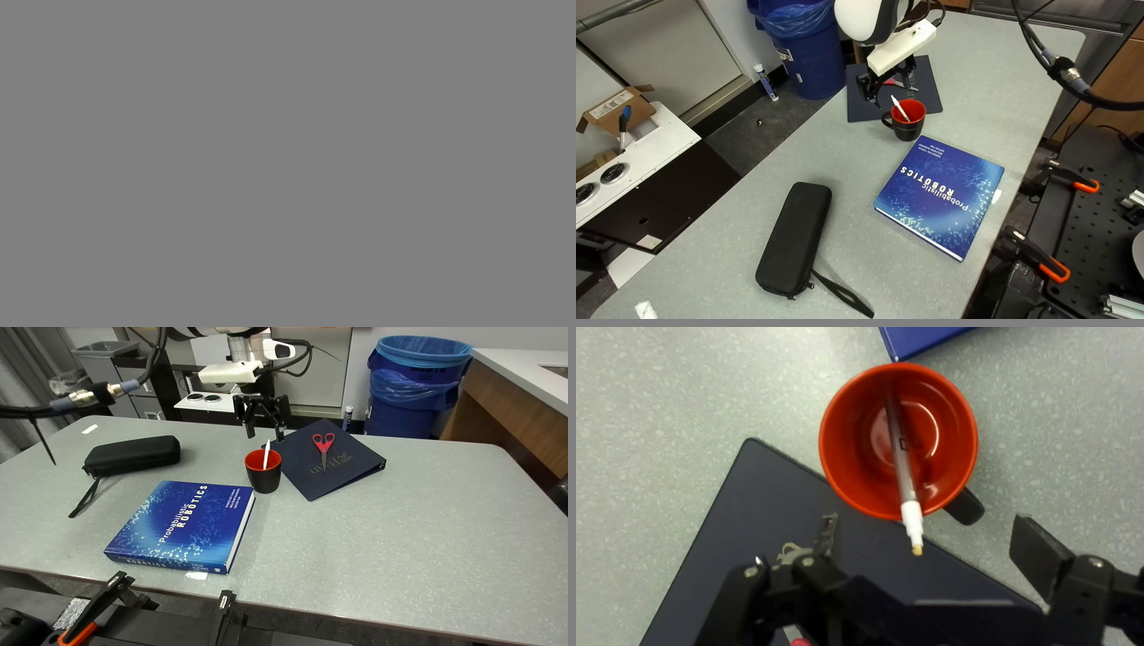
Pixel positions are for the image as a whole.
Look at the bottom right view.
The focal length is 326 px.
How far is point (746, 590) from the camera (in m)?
0.10
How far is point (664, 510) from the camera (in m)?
0.32
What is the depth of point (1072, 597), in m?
0.09
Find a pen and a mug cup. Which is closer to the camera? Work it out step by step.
Pen: pixel (903, 468), depth ~ 19.6 cm
Mug cup: pixel (853, 456), depth ~ 23.5 cm
Comparison: 19.6 < 23.5
Closer: pen
